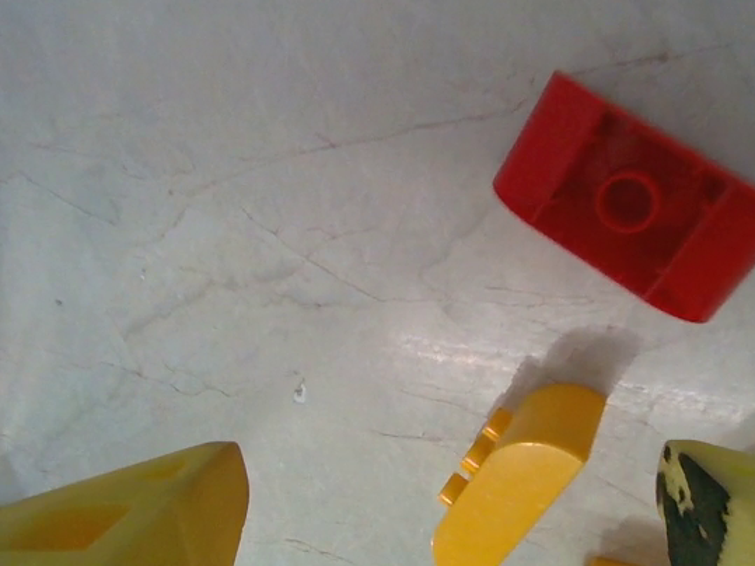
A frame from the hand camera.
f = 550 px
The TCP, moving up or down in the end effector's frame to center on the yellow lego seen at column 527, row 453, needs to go 2.7 centimetres down.
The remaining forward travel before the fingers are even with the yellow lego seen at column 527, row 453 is 3.1 centimetres.
